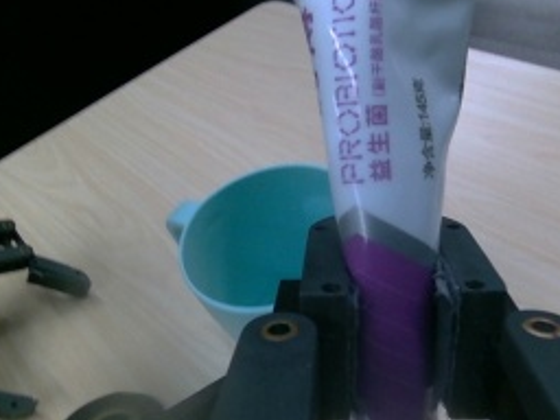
1. The surface at (73,197) and the teal mug at (246,246): which is further from the camera?
Options: the surface at (73,197) | the teal mug at (246,246)
the surface at (73,197)
2. Compute the depth of the surface at (543,123) in camera coordinates.
Options: 125.6cm | 35.8cm | 67.1cm
35.8cm
3. Tell me the distance from the viewpoint to the surface at (178,75).
Options: 56.9cm | 13.0cm | 34.8cm | 21.3cm
56.9cm
4. What depth does the camera see the surface at (285,193) at?
Options: 25.2cm | 14.0cm | 45.6cm
25.2cm
5. What's the distance to the surface at (195,300) from the camera position?
Options: 32.9cm | 20.7cm
32.9cm
6. Tell me how far into the scene the surface at (267,106) sits, measured from the camera.
Options: 102.4cm | 47.6cm
47.6cm
7. Report the depth value at the surface at (62,197).
Options: 182.7cm | 91.3cm | 22.8cm | 45.7cm
45.7cm
8. What is the true 3D distance from the teal mug at (246,246) to the surface at (543,123)?
Options: 26.3cm | 15.0cm
26.3cm
